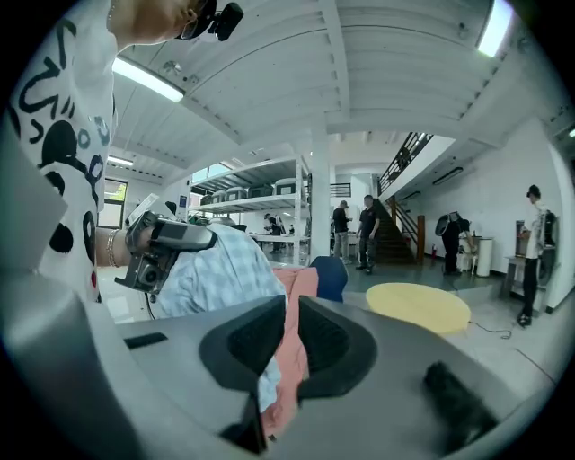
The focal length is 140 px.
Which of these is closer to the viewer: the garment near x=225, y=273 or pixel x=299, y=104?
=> Going with the garment near x=225, y=273.
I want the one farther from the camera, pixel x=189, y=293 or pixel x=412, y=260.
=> Farther: pixel x=412, y=260
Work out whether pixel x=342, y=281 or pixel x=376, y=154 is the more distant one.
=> Pixel x=376, y=154 is further.
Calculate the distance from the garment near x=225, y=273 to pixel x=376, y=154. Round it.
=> Looks like 899cm.
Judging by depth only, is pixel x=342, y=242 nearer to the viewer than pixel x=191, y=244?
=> no
